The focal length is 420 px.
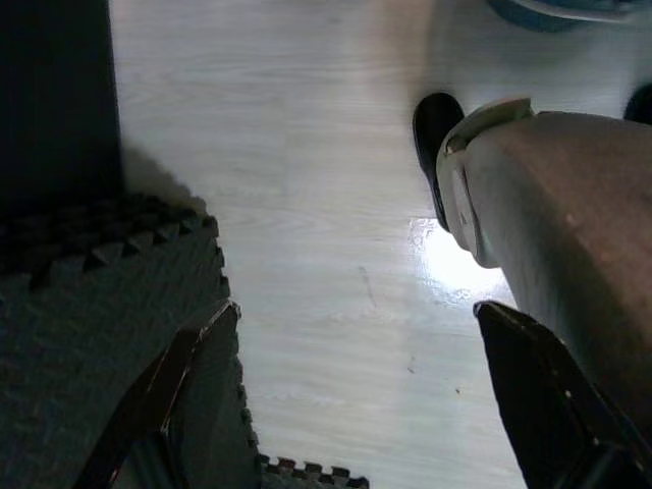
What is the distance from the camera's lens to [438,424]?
0.72 m

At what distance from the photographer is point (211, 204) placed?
660mm

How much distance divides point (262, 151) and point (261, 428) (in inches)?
20.91

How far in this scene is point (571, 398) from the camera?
0.07 meters

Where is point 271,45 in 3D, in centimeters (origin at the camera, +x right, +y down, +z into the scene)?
(-8.1, -27.1, 56.4)

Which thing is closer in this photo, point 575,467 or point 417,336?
point 575,467

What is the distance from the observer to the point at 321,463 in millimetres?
794

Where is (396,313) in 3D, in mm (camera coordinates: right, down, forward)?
(106, 111, 662)

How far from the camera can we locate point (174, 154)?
646 millimetres

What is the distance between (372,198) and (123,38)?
1.431 ft

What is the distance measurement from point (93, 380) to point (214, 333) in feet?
1.48

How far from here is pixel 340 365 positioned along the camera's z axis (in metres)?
0.71

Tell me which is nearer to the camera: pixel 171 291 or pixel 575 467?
pixel 575 467

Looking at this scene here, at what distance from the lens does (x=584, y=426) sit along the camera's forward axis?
2.72 inches

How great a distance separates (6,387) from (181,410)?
418mm

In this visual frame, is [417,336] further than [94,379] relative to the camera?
Yes

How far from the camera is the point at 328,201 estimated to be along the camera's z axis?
61.4 cm
